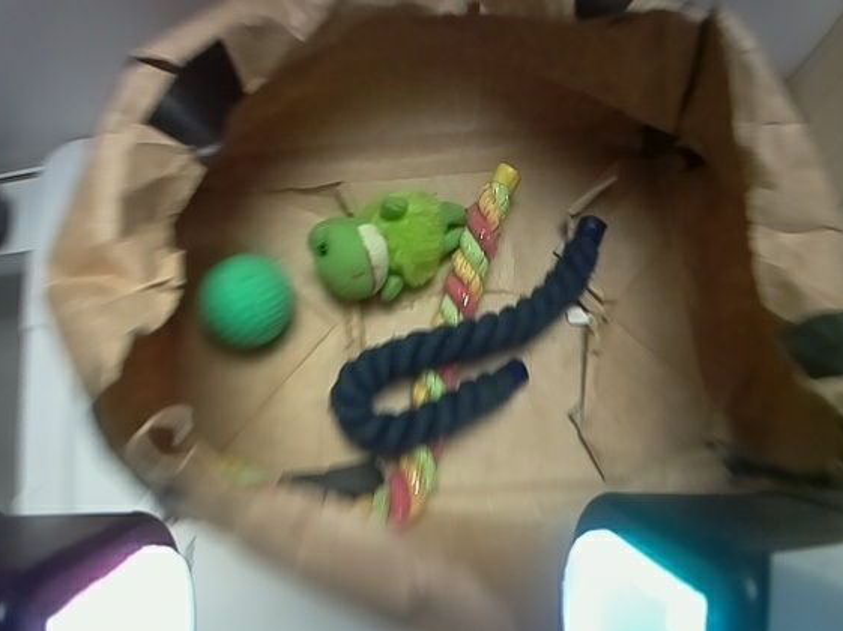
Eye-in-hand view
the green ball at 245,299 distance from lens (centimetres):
21
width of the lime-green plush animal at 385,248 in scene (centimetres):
4
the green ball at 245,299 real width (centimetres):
4
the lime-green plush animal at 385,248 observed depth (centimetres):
21
